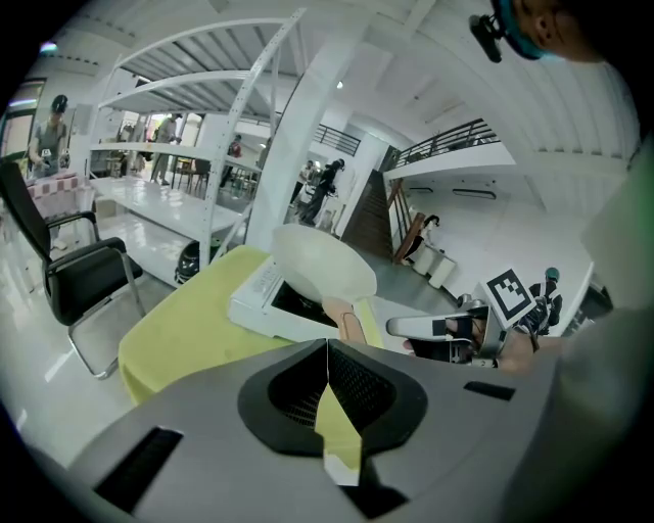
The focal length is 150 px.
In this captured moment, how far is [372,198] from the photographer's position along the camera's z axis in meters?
3.983

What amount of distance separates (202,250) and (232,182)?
4.465m

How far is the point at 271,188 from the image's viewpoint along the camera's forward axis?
1.011 metres

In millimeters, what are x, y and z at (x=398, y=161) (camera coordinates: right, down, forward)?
(2520, -3567, 4541)

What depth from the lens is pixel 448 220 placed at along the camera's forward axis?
9.789 feet

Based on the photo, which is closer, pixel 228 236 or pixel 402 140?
pixel 228 236

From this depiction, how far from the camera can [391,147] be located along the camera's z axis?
4.888m

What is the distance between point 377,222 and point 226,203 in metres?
3.342

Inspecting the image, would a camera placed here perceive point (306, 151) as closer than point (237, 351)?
No

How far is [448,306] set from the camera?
216.0 cm

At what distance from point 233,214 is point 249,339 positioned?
114.4 cm

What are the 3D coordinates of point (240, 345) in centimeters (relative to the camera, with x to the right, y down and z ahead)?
(-18.4, 17.7, 28.7)

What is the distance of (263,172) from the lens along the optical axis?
95.8 centimetres

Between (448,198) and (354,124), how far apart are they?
426.7 centimetres

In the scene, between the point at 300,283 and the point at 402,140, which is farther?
the point at 402,140

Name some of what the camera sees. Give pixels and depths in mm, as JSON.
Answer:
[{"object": "pan", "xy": [322, 260], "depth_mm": 502}]

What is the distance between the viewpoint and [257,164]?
1.008 meters

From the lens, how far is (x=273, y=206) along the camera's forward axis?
1068 millimetres
